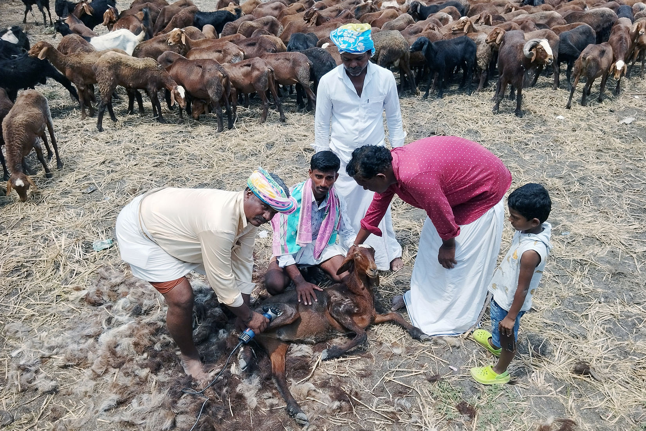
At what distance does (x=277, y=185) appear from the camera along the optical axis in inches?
109

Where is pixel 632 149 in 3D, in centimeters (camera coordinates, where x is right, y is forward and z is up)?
(483, 701, 103)

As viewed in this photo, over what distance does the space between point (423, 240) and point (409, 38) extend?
7.87m

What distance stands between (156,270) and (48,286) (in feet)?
7.15

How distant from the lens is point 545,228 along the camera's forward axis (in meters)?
2.93

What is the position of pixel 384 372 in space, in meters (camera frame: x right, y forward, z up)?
(0.49, 3.57, -1.25)

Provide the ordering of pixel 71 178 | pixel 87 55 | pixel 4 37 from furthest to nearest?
pixel 4 37, pixel 87 55, pixel 71 178

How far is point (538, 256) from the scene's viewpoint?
2.81m

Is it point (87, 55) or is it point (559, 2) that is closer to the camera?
point (87, 55)

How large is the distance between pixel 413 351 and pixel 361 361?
45cm

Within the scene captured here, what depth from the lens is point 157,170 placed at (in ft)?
22.2

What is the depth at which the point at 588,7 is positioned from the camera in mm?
13680

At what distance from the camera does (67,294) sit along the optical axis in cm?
439

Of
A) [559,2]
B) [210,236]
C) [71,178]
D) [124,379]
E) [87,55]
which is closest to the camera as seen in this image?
[210,236]

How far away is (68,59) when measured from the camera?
8.56m

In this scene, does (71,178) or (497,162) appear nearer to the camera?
(497,162)

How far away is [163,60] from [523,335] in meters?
8.34

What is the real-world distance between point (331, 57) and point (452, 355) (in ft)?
23.2

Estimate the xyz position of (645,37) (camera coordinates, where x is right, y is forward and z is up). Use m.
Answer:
(7.11, 9.91, 3.93)

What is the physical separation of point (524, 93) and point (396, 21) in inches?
168

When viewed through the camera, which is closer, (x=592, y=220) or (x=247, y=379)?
(x=247, y=379)

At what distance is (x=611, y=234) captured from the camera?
16.6 ft

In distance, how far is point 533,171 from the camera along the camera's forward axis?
6535mm
